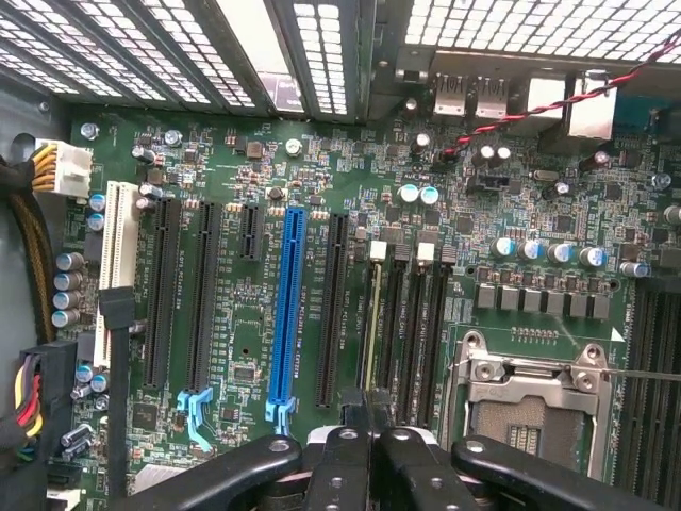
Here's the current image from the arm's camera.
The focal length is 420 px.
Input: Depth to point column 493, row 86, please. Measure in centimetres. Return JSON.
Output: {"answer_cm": 17.8}
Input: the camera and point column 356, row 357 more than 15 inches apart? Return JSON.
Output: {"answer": false}
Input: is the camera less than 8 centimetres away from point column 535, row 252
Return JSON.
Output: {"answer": false}
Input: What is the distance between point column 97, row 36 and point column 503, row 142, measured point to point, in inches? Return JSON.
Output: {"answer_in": 6.6}
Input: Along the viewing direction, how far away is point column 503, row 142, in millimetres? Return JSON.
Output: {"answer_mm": 194}
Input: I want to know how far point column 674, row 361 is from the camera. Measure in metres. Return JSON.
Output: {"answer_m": 0.192}
